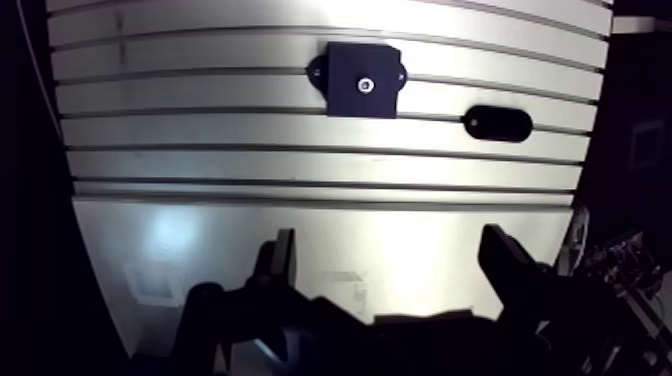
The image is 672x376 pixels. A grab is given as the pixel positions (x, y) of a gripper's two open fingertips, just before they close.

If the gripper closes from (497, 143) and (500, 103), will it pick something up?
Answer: Yes

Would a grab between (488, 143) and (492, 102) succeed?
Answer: Yes

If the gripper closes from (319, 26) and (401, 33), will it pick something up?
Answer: No

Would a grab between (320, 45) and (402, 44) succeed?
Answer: Yes

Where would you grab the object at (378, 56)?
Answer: [[320, 77], [402, 80]]

